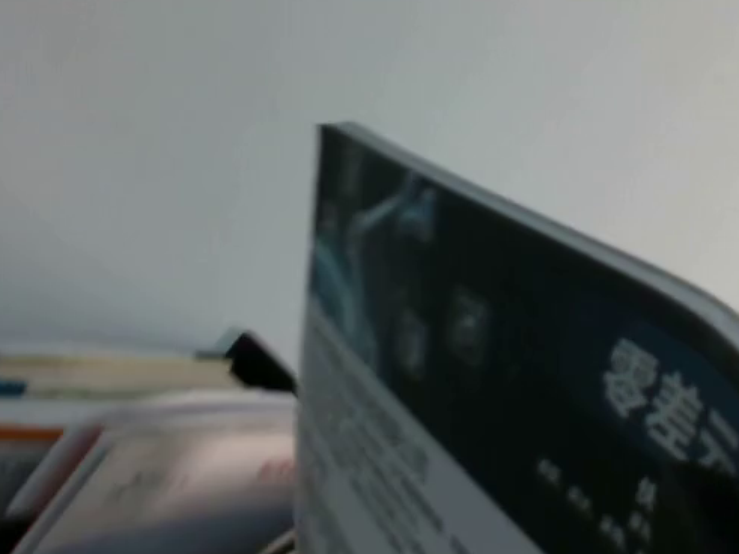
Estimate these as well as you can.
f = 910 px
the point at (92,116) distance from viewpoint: 48.8 centimeters
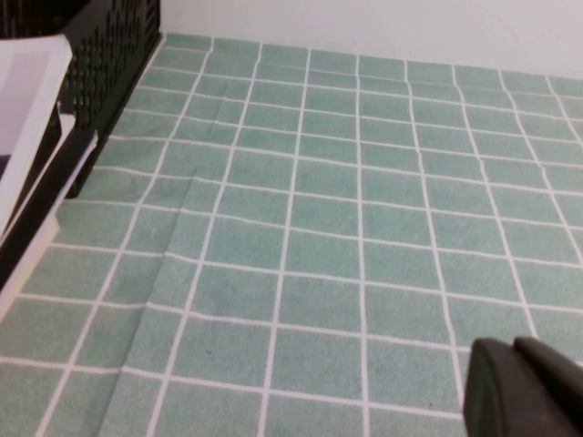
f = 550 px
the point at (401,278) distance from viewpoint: 32.1 centimeters
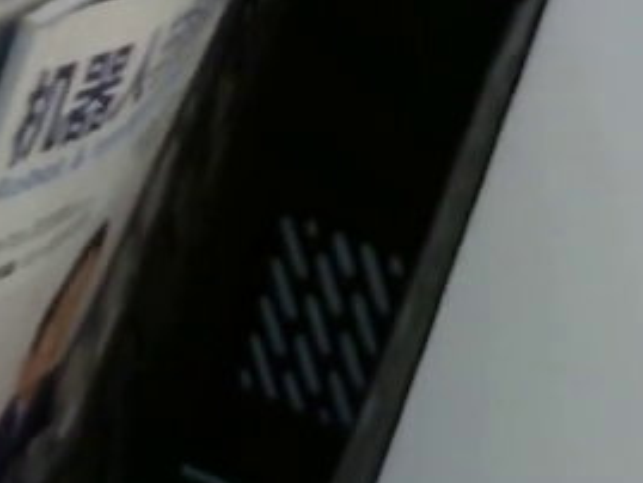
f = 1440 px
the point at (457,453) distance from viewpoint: 54.8 centimeters
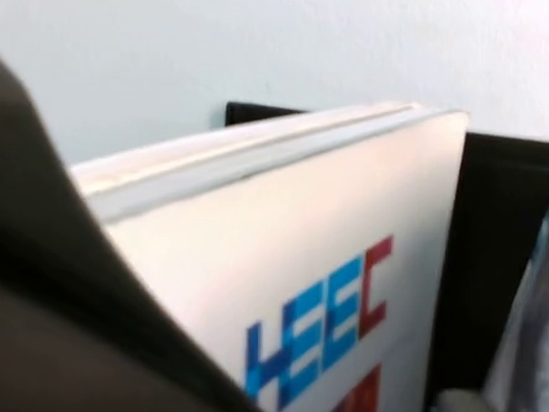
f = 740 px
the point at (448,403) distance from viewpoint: 10.9 centimeters
